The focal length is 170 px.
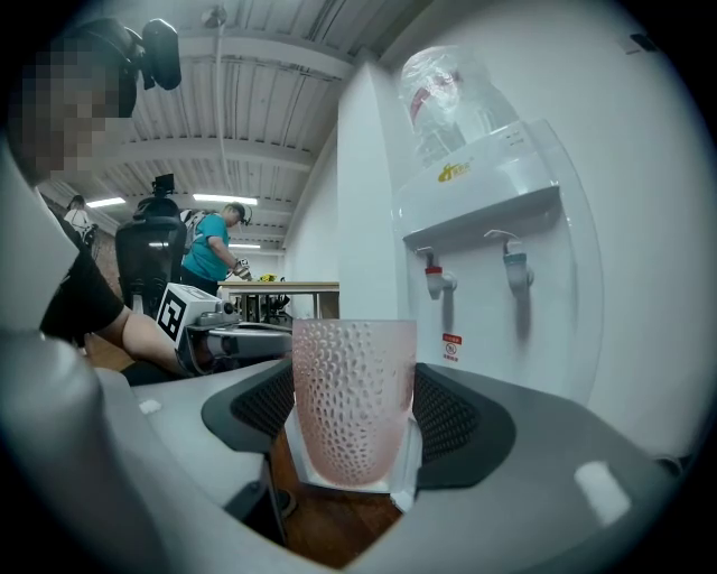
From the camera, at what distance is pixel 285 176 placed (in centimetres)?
266.6

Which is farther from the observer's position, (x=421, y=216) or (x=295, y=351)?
(x=421, y=216)

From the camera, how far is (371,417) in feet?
0.22

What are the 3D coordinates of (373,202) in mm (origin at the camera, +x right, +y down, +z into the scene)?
(74, -364, 710)

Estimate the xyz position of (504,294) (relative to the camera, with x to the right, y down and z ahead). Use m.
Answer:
(0.197, 0.014, 0.183)

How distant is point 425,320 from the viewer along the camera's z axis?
298mm

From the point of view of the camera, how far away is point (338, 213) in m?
1.04

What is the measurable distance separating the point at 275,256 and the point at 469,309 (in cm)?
541.1

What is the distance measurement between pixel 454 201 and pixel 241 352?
0.34 meters

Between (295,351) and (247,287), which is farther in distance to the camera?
(247,287)

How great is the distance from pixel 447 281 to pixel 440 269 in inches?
1.39

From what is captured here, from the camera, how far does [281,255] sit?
475.3 cm

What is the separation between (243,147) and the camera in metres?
1.70

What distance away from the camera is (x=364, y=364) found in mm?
66

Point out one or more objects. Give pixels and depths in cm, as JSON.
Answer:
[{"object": "upright pink dimpled cup", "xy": [352, 392], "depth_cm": 6.4}]

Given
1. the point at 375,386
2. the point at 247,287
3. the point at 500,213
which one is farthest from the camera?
the point at 247,287

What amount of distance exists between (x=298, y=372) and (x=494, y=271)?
0.841 ft

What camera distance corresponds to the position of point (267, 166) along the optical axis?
2.32m
